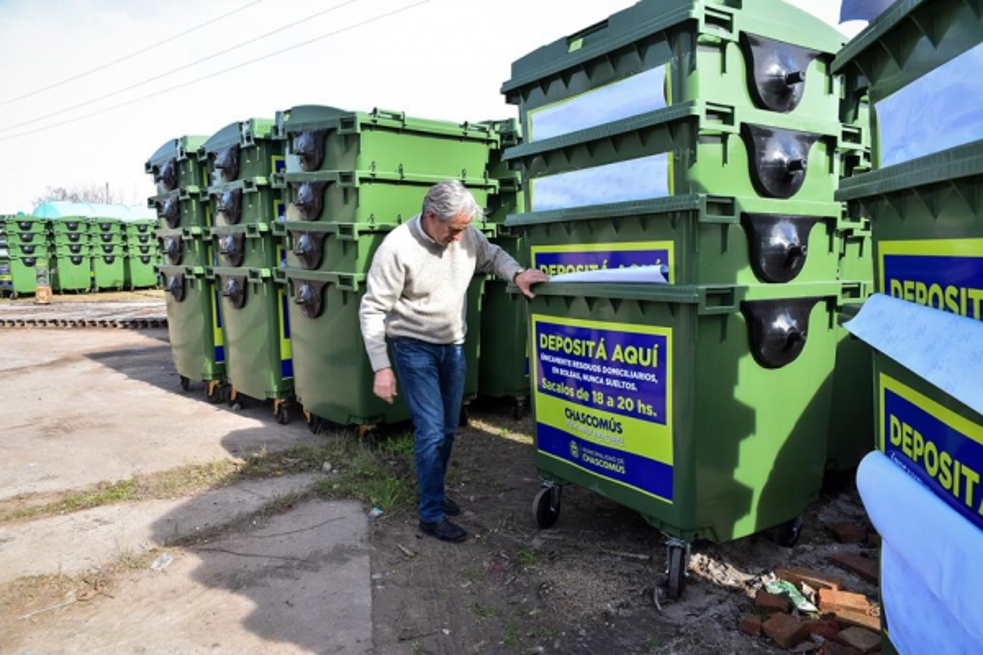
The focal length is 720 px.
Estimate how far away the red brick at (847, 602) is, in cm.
268.9
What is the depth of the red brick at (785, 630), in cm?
250.2
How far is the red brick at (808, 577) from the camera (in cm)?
290.8
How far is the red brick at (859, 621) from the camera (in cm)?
258.0
